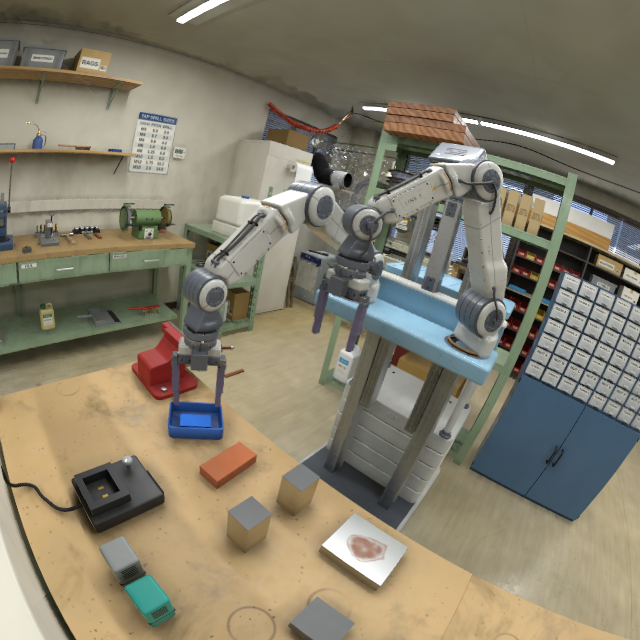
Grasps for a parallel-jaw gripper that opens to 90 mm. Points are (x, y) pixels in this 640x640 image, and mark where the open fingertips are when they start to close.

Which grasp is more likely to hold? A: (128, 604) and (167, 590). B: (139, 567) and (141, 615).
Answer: A

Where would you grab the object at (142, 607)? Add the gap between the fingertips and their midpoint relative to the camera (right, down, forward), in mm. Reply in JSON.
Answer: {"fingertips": [[125, 614], [172, 584]], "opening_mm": 83, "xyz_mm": [-219, 359, 280]}

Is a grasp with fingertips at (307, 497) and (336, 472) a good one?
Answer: No

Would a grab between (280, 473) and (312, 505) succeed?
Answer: Yes

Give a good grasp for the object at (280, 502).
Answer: [[279, 474], [317, 502]]

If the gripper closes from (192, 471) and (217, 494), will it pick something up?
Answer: No

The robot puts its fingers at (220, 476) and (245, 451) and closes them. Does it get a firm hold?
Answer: No

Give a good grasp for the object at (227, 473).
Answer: [[213, 454], [247, 478]]

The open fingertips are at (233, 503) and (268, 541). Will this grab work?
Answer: Yes

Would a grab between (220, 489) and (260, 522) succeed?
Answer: No

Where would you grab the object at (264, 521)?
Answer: [[228, 505], [268, 540]]

